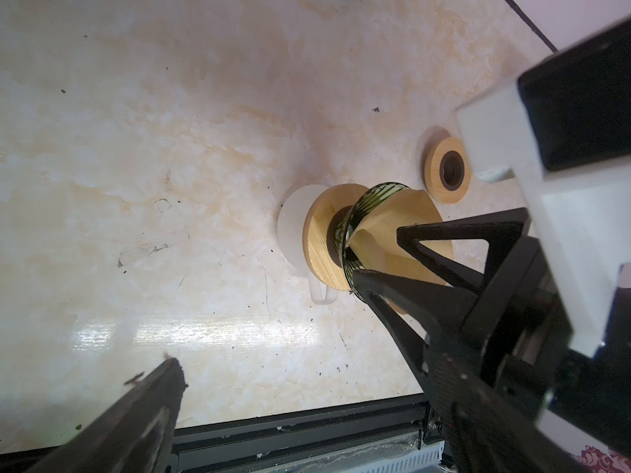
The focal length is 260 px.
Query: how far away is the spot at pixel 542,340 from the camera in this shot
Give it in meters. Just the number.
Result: 0.103
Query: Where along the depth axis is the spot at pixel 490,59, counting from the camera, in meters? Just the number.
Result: 0.494
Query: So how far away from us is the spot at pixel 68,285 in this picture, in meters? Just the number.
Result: 0.238
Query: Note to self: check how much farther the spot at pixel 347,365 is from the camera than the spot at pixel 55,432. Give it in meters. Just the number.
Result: 0.157
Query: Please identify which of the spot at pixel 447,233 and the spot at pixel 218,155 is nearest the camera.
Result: spot at pixel 447,233
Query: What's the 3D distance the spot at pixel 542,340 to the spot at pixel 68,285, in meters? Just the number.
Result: 0.340
